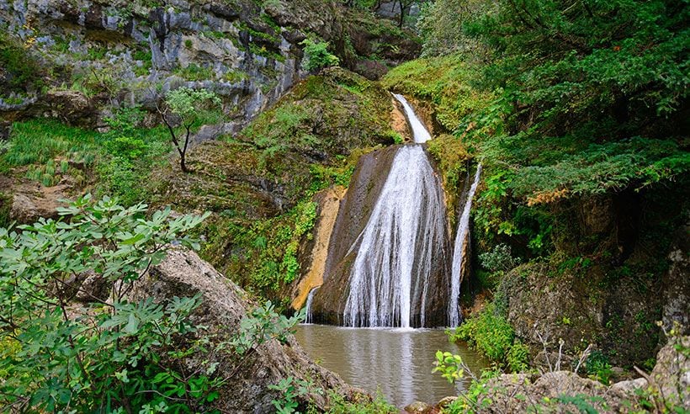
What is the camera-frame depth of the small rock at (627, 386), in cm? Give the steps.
Opposite edges: (613, 389), (647, 383)
Actual size across the view ≈ 22.1 cm
Size in pixels = √((647 − 613)² + (389 − 383)²) = 35 px
Focal length ≈ 410 px
Depth = focal length × actual size / size in pixels = 410 × 22.1 / 35 = 258.9 cm
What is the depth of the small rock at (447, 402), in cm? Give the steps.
Opposite edges: (437, 407), (454, 395)
Actual size across the view ≈ 20.8 cm
Size in pixels = √((454 − 437)² + (407 − 395)²) = 21 px
Depth = focal length × actual size / size in pixels = 410 × 20.8 / 21 = 406.1 cm
